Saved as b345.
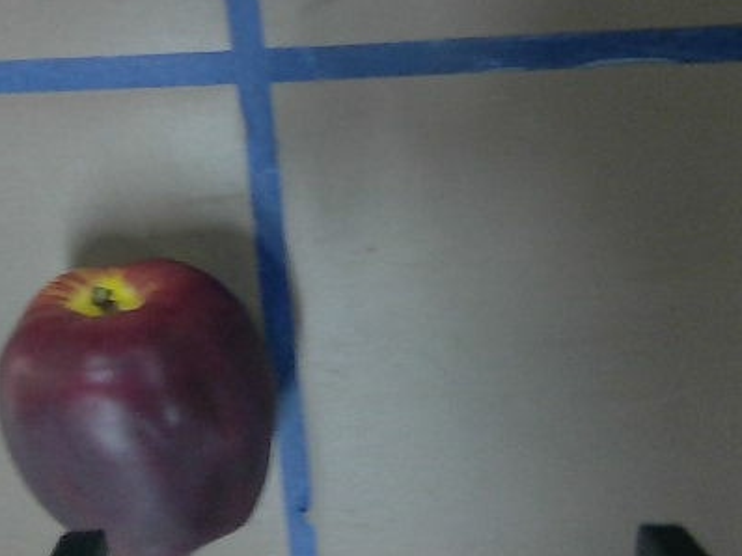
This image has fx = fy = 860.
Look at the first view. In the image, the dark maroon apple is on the left.
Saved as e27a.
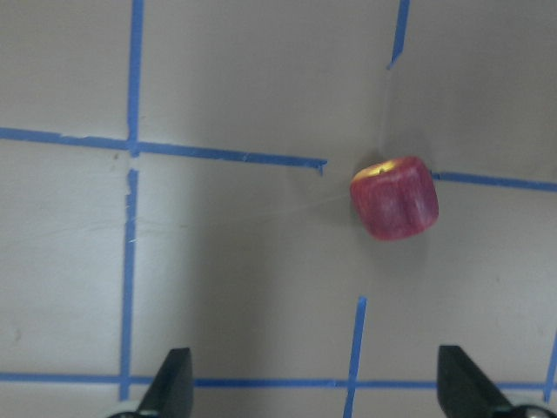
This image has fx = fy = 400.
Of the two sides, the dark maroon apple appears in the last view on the right.
